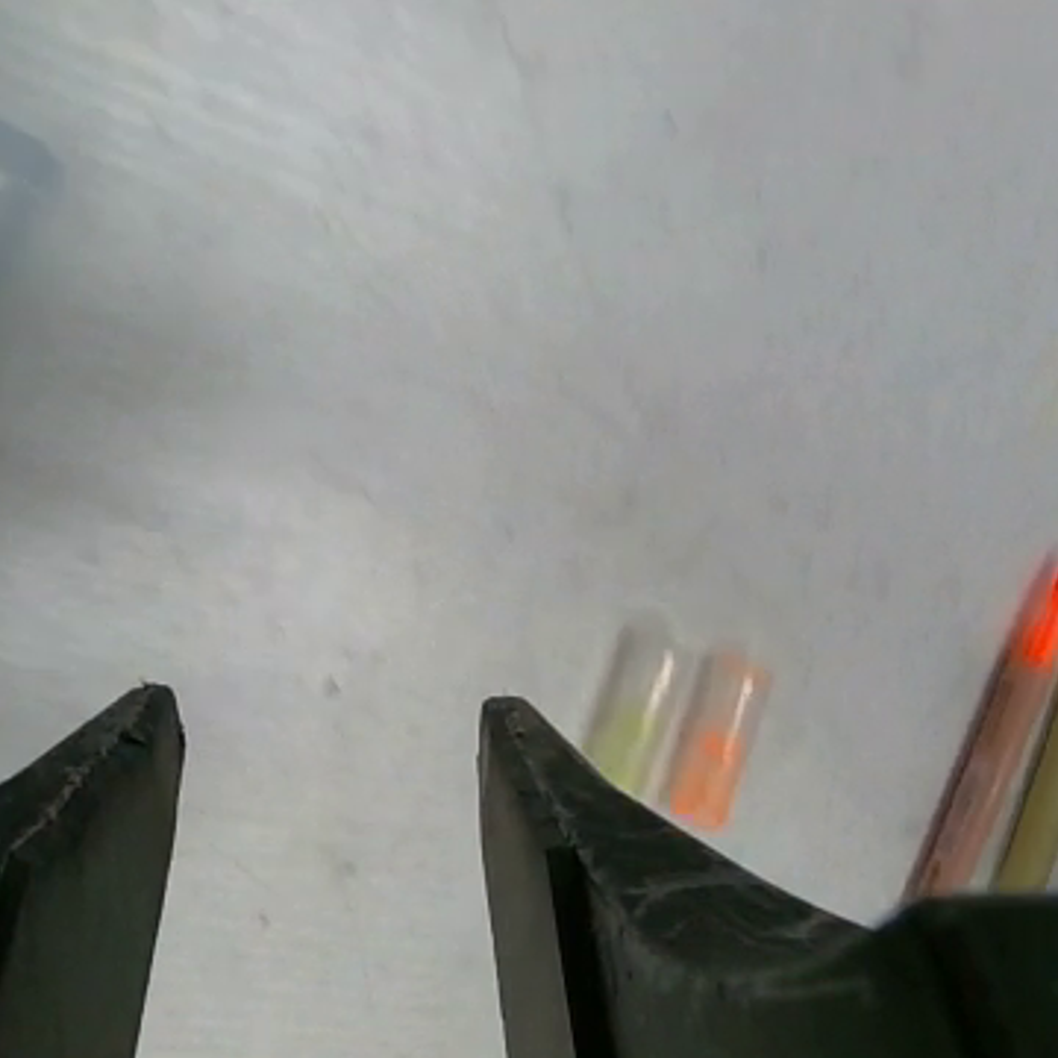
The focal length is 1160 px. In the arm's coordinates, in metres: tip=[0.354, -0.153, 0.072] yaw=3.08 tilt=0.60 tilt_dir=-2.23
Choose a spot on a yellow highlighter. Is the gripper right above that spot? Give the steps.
Yellow highlighter: pixel (1056, 771)
Where the gripper would land: (205, 548)
Gap right in the picture ≈ 0.222 m
Gap up in the picture ≈ -0.089 m
Picture right, in the arm's axes = (cos(yaw), sin(yaw)) = (cos(3.08), sin(3.08)) = (-0.998, 0.062)
Picture up, in the arm's axes = (-sin(yaw), cos(yaw)) = (-0.062, -0.998)
Move = gap right × picture right + gap up × picture up = 0.222 × (-0.998, 0.062) + (-0.089) × (-0.062, -0.998) = (-0.216, 0.103) m
Goal = tip + move = (0.354, -0.153) + (-0.216, 0.103) = (0.138, -0.050) m
Distance to move = √((-0.216)² + 0.103²) = 0.239 m
Lined up (within 0.02 m)? 0.239 ≥ 0.02, so no
